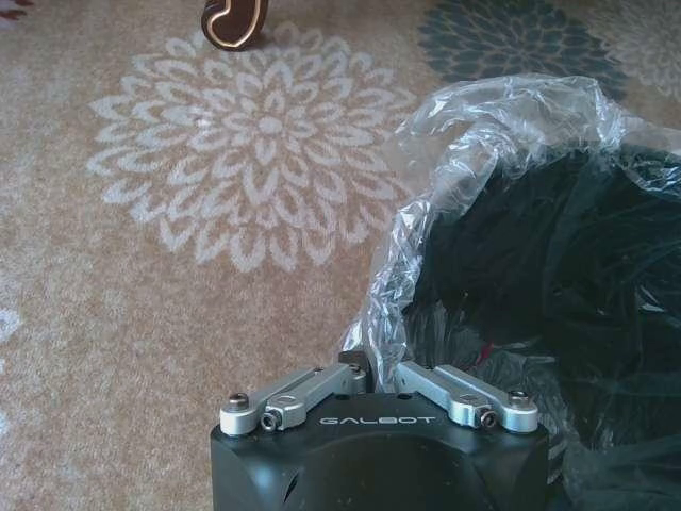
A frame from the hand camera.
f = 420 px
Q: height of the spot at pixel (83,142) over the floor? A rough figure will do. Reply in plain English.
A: Its height is 0cm.
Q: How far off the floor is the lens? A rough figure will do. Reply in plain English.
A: The camera is at 44cm.
